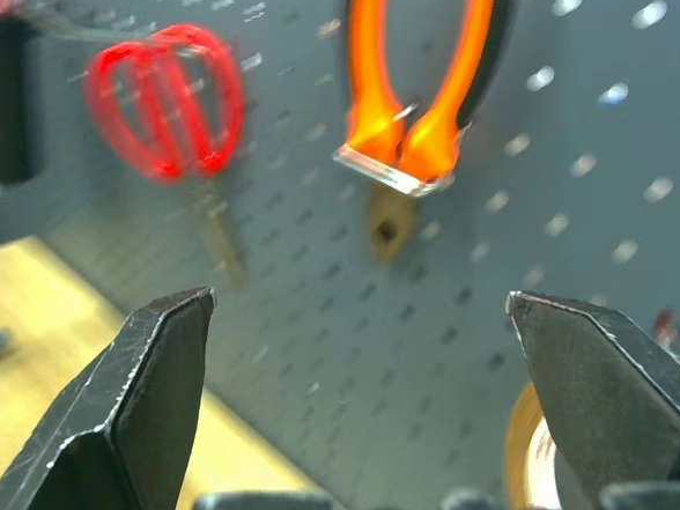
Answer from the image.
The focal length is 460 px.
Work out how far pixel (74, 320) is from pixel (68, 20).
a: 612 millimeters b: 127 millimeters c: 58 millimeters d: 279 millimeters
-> d: 279 millimeters
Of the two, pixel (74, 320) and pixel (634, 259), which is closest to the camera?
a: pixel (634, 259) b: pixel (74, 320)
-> a: pixel (634, 259)
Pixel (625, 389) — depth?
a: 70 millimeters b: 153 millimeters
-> a: 70 millimeters
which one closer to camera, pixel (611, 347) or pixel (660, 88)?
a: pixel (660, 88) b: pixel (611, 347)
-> b: pixel (611, 347)
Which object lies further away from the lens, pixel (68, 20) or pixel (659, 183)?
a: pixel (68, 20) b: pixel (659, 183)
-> a: pixel (68, 20)
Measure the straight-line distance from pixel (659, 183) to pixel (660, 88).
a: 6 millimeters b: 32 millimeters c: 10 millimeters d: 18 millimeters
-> b: 32 millimeters
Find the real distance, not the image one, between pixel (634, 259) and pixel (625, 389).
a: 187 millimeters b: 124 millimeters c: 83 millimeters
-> b: 124 millimeters
